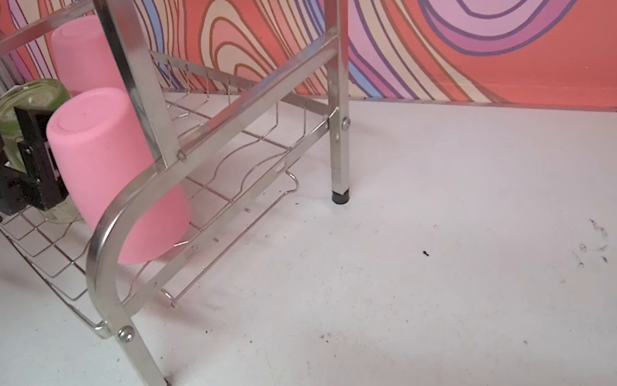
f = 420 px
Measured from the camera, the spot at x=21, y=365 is 30 cm away.
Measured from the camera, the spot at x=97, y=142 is 24 cm away.
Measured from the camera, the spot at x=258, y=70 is 58 cm away.
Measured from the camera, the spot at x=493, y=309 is 32 cm away.
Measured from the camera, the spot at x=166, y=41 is 59 cm away.
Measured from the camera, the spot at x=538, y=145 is 44 cm away.
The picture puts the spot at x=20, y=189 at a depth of 26 cm.
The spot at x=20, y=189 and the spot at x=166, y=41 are 38 cm apart.
